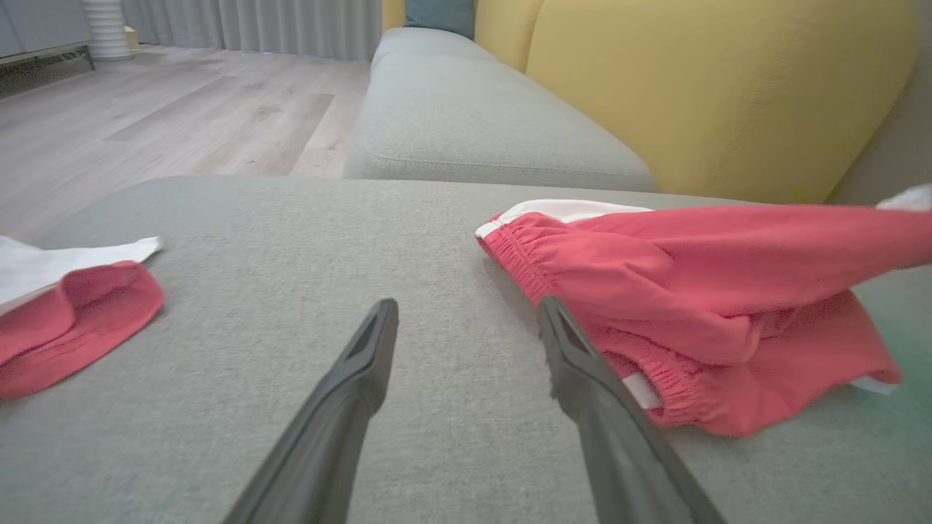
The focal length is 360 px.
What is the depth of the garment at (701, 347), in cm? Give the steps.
True size ≈ 12.1 cm
Opposite edges: (700, 426), (705, 207)
Size in the image = √((705 - 700)² + (426 - 207)²) = 219 px
Depth = focal length × true size / size in the image = 360 × 12.1 / 219 = 19.9 cm
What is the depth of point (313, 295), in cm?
22.4
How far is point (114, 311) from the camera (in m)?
0.193
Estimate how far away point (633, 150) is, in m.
0.769
